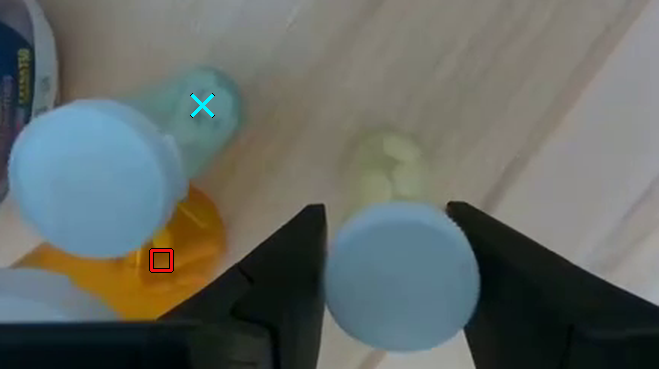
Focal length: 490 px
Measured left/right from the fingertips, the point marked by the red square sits 61 mm to the left.
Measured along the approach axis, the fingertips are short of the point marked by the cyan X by 22 mm.
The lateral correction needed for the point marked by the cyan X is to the left.
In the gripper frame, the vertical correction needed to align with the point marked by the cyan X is 22 mm up.
